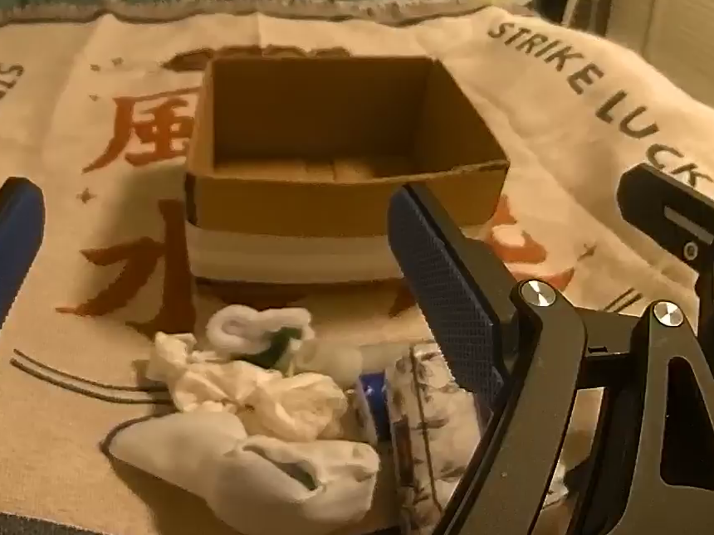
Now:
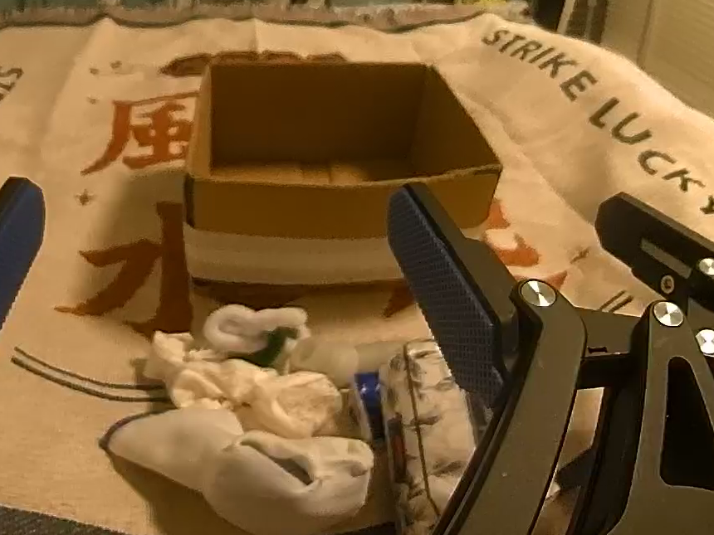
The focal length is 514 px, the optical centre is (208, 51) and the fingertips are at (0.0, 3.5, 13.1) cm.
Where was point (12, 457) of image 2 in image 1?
[8, 462]
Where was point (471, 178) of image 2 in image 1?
[477, 174]
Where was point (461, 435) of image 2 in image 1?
[467, 438]
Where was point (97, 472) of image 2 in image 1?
[97, 477]
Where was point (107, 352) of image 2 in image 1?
[108, 354]
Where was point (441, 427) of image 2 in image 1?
[447, 430]
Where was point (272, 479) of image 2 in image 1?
[275, 484]
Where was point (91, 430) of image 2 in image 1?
[92, 433]
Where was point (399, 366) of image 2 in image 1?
[405, 367]
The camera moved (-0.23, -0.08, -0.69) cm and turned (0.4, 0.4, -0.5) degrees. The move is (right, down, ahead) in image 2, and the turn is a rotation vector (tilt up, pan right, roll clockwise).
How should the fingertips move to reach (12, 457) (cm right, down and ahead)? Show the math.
In image 1: (8, 462)
Lens distortion: too large to triangulate
Depth ≈ 19.3 cm
Right of the camera ≈ -10.4 cm
Down from the camera ≈ 21.5 cm
From the fingertips = (right, down, depth) − fingertips = (-10.4, 21.5, 19.3) − (0.0, 3.5, 13.1) = (-10.4, 18.0, 6.2) cm
Between the fingers? no
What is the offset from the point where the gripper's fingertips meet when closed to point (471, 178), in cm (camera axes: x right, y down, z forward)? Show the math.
In image 1: (477, 174)
Lens distortion: too large to triangulate
Depth ≈ 29.9 cm
Right of the camera ≈ 17.3 cm
Down from the camera ≈ 8.4 cm
From the fingertips = (right, down, depth) − fingertips = (17.3, 8.4, 29.9) − (0.0, 3.5, 13.1) = (17.3, 4.9, 16.8) cm
Between the fingers? no
